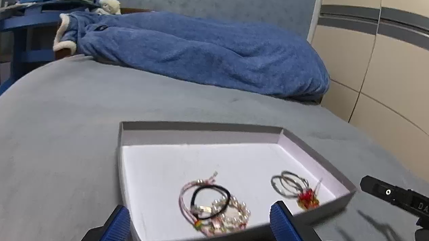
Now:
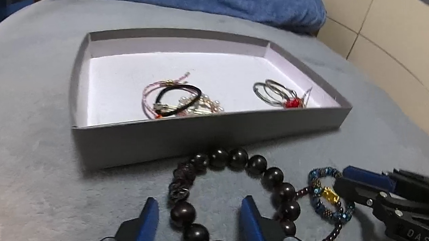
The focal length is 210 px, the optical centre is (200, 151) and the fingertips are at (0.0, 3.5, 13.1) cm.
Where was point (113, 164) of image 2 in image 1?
out of view
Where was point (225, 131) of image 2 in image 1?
[256, 236]
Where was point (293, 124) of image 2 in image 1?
[309, 217]
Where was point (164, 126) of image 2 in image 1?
[213, 240]
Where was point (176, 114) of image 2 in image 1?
[212, 221]
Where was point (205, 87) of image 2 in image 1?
[231, 185]
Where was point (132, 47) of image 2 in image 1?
[160, 137]
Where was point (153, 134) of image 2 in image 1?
out of view
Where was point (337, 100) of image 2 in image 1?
[344, 184]
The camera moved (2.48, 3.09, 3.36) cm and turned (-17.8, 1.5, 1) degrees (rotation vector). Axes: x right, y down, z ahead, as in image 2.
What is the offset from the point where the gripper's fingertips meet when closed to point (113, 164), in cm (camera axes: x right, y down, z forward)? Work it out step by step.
Same point in image 1: out of view, so can't triangulate
Depth ≈ 12.1 cm
Right of the camera ≈ -5.4 cm
Down from the camera ≈ 0.8 cm
From the fingertips = (right, down, depth) - fingertips = (-5.4, 0.8, 12.1) - (0.0, 3.5, 13.1) = (-5.4, -2.7, -1.0) cm
Would the fingertips close on that exact spot? no
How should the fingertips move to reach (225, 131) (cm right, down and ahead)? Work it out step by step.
Same point in image 1: (256, 236)
Lens distortion: too large to triangulate
Depth ≈ 14.0 cm
Right of the camera = (x - centre x) × depth / focal length = (225 - 200) × 14.0 / 210 = 1.7 cm
Down from the camera = (y - centre y) × depth / focal length = (131 - 151) × 14.0 / 210 = -1.3 cm
From the fingertips = (right, down, depth) - fingertips = (1.7, -1.3, 14.0) - (0.0, 3.5, 13.1) = (1.7, -4.8, 0.9) cm
Would the fingertips close on that exact spot? no
